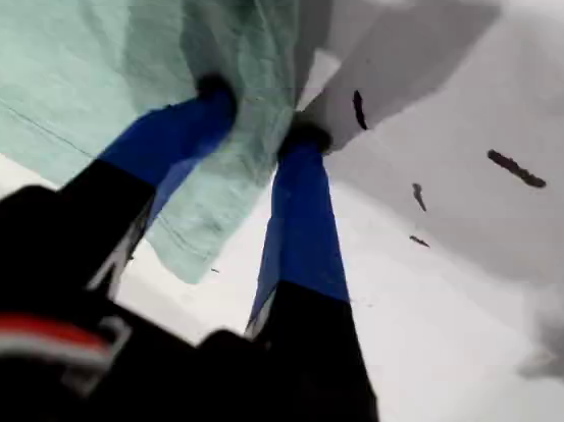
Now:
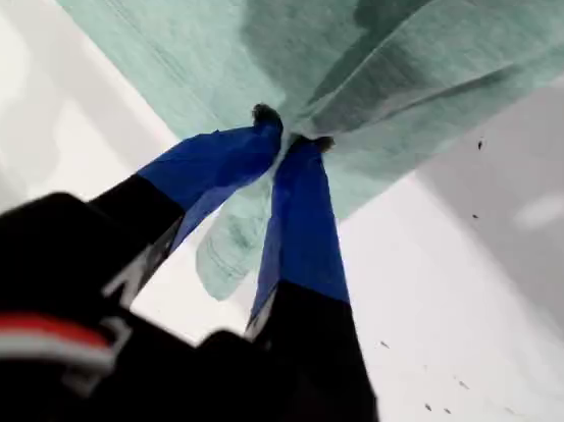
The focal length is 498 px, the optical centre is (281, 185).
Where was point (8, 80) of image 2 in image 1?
out of view
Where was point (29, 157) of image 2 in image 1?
out of view
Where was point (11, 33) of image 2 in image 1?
out of view
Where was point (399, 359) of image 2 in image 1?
[247, 292]
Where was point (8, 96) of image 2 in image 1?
out of view
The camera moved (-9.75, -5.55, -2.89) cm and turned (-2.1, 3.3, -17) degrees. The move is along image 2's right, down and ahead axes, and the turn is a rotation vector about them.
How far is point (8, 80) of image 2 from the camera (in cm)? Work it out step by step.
Match in image 1: out of view, so can't triangulate
Depth by eye ≈ 34.1 cm
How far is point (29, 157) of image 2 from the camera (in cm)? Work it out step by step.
Match in image 1: out of view, so can't triangulate
Depth by eye ≈ 38.3 cm
